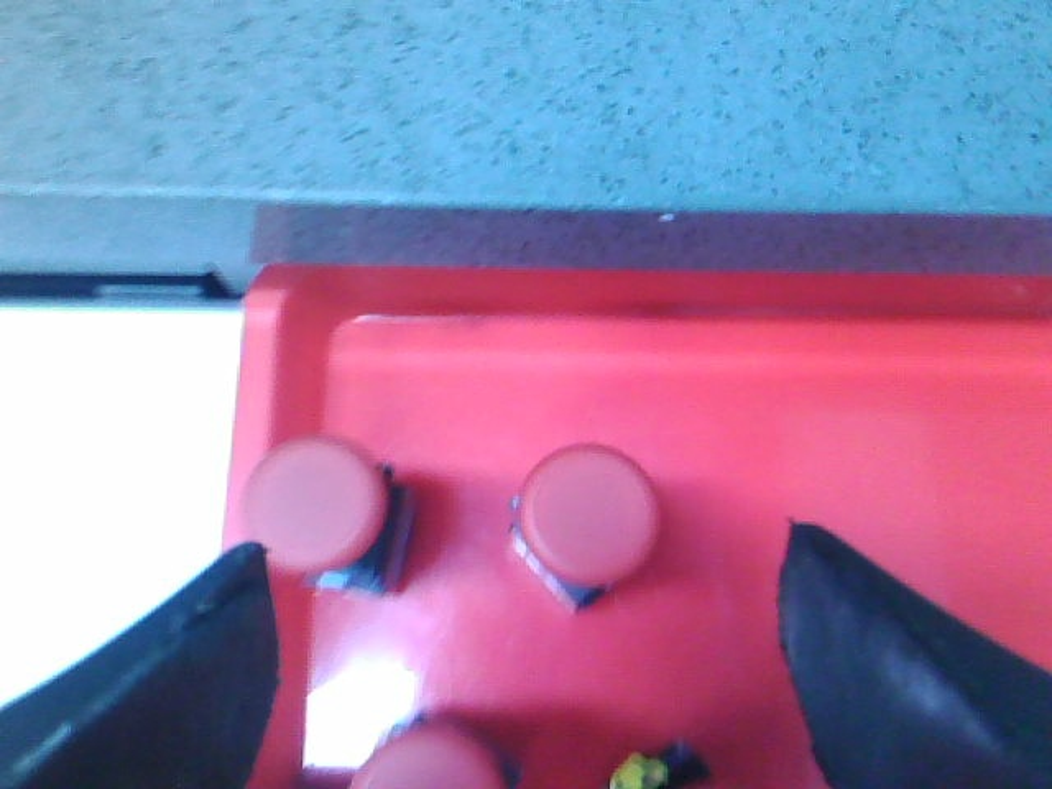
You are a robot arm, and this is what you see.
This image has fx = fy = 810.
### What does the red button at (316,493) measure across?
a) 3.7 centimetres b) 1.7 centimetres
a

